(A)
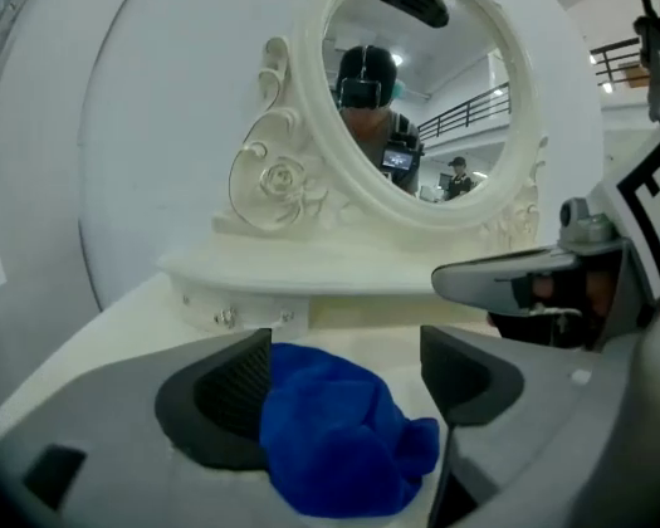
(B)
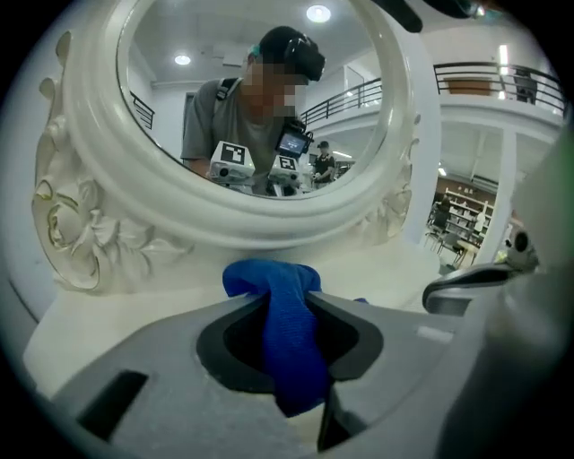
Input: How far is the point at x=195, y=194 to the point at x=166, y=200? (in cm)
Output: approximately 2.2 centimetres
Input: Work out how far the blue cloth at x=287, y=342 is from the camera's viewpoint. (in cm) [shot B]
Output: approximately 7.3 centimetres
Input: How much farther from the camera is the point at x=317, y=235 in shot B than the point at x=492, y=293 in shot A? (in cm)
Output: 5.5 centimetres
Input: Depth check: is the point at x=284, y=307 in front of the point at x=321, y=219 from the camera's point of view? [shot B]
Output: yes
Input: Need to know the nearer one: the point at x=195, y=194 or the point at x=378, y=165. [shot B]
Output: the point at x=195, y=194
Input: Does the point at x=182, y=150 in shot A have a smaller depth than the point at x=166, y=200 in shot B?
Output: no
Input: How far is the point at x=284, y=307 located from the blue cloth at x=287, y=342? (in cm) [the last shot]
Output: approximately 2.4 centimetres
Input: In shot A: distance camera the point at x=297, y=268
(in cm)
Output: approximately 21.7 centimetres
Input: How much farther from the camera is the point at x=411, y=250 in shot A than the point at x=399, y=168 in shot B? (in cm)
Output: 11.9 centimetres
